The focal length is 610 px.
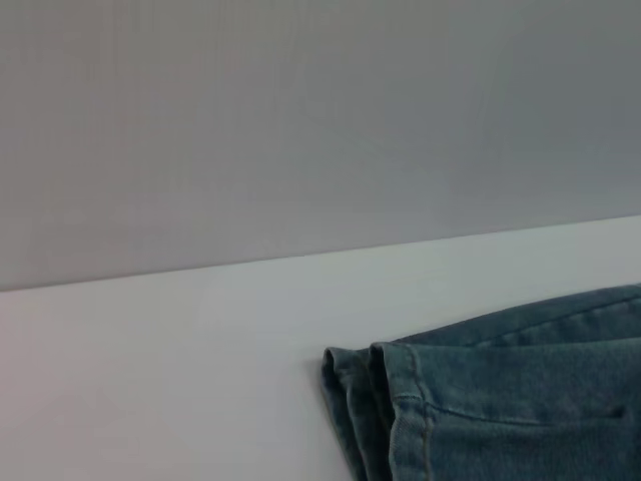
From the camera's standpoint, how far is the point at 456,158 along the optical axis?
0.358 m

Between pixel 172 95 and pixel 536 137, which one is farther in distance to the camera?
pixel 536 137

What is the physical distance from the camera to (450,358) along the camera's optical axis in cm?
29.7

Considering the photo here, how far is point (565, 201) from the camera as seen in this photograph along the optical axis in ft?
1.391

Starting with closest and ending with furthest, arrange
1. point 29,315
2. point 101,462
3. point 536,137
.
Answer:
1. point 101,462
2. point 29,315
3. point 536,137

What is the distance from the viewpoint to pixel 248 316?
0.328m

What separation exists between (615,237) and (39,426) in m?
0.384

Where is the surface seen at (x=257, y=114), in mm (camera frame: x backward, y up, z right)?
(-292, 61, -27)

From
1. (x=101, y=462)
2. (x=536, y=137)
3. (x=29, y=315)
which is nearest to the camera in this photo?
(x=101, y=462)

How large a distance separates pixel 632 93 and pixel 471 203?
11.4 centimetres

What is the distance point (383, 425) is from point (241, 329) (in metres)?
0.090

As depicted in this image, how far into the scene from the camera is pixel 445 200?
38.0cm

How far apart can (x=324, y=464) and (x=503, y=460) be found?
78 millimetres

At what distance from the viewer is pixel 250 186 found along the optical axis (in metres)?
0.321

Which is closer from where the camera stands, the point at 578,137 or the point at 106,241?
the point at 106,241

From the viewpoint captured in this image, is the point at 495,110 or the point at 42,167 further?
the point at 495,110

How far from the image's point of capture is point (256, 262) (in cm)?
36.3

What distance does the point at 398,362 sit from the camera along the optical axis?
282 mm

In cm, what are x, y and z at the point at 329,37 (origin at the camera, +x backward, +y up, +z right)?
(-27.7, 9.3, 0.7)

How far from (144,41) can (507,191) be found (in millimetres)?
246

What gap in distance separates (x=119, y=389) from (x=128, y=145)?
0.367ft

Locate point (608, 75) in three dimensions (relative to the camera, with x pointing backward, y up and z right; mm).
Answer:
(-354, 96, 169)

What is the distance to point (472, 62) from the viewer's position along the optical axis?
314 millimetres
